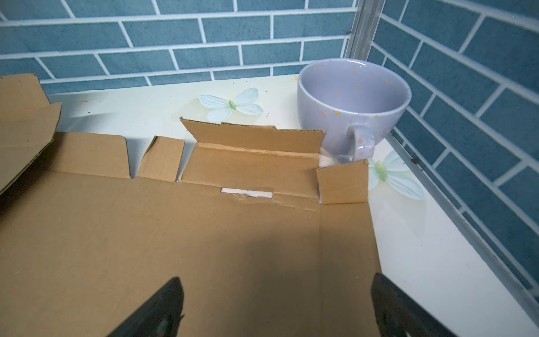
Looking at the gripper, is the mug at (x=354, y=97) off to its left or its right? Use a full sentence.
To center on the mug at (x=354, y=97), the arm must translate right.
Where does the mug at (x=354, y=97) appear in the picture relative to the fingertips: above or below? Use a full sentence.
In the picture, the mug at (x=354, y=97) is above the fingertips.
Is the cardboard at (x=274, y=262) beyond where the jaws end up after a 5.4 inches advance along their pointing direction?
Nope
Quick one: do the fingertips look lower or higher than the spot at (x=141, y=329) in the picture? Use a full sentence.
In the picture, the fingertips appear higher than the spot at (x=141, y=329).
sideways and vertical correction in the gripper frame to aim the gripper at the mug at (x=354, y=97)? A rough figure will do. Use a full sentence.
The alignment correction needed for the mug at (x=354, y=97) in the end effector's frame is 11 centimetres right and 6 centimetres up.
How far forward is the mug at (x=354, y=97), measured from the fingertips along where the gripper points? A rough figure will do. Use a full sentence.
Along the gripper's pointing direction, the mug at (x=354, y=97) lies ahead of the fingertips by 21 centimetres.
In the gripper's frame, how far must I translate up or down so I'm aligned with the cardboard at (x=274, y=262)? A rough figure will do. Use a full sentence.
The up/down offset of the cardboard at (x=274, y=262) from the tool axis, in the gripper's own frame, is 5 centimetres down.
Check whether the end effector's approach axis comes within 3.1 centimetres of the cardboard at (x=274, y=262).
Nope
